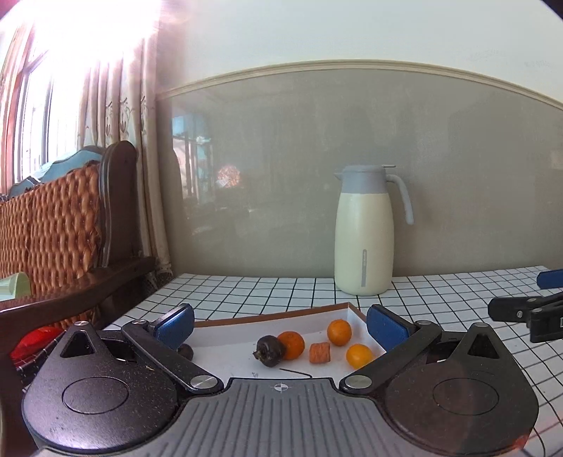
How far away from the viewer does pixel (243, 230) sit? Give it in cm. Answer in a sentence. From the viewpoint of this photo, pixel (243, 230) is 70.4cm away.
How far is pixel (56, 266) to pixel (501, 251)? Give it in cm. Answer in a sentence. The distance of pixel (56, 266) from pixel (501, 251) is about 132.3cm.
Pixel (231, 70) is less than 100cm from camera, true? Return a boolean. true
